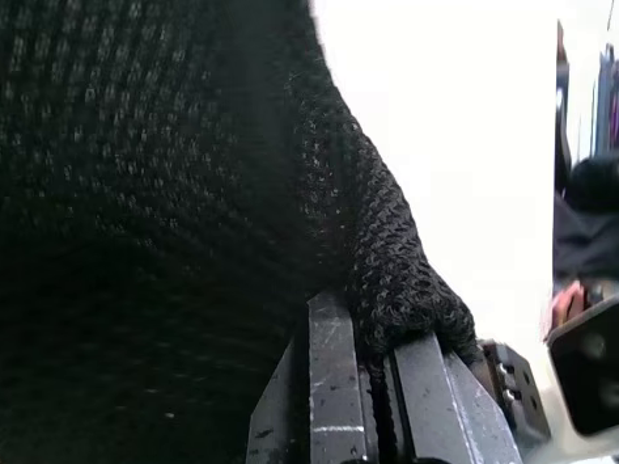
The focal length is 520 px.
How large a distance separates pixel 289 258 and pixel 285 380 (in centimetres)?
3.1

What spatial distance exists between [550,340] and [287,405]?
0.158 m

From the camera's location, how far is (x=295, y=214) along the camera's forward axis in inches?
3.70

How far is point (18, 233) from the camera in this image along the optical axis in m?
0.080

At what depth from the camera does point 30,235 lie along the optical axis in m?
0.081

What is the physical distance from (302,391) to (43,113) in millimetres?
58

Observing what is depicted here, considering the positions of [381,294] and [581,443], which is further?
[581,443]

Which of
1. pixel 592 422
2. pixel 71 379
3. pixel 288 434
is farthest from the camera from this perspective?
pixel 592 422

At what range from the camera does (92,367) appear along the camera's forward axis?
0.087m

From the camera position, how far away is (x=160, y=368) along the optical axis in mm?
90

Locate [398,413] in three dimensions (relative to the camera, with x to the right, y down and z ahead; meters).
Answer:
(0.010, 0.021, 0.060)

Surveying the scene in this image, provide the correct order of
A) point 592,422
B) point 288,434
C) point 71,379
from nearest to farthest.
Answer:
1. point 288,434
2. point 71,379
3. point 592,422

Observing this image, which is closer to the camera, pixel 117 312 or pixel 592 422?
pixel 117 312

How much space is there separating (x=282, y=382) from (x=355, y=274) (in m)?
0.022

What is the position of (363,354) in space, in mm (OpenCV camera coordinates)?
(7, 16, 68)

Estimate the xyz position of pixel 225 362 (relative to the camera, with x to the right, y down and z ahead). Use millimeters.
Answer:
(-15, 23, 92)

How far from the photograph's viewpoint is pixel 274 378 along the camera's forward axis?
64 mm

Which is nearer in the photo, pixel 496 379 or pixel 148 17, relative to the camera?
pixel 148 17

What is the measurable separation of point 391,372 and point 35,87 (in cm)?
6.7

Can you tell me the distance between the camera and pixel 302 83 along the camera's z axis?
0.322ft

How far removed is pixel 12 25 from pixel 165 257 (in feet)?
0.139

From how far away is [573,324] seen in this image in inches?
7.04

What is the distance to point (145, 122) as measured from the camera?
0.300 ft
